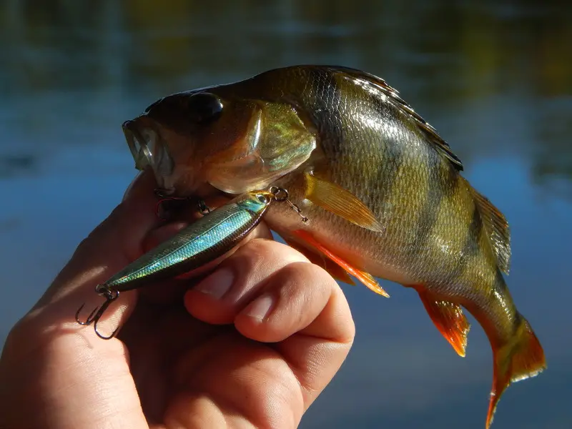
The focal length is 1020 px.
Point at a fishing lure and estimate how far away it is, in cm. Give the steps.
Location: (187, 249)
Endpoints: (76, 317), (286, 191)
Size in pixels = √((286 − 76)² + (317 − 191)²) = 245 px
Physical size ≈ 7.2 cm
Distance = focal length × physical size / size in pixels = 1020 × 7.2 / 245 = 30.0 cm
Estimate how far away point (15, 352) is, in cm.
31.3
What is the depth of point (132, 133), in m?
0.321
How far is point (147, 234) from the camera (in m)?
0.327
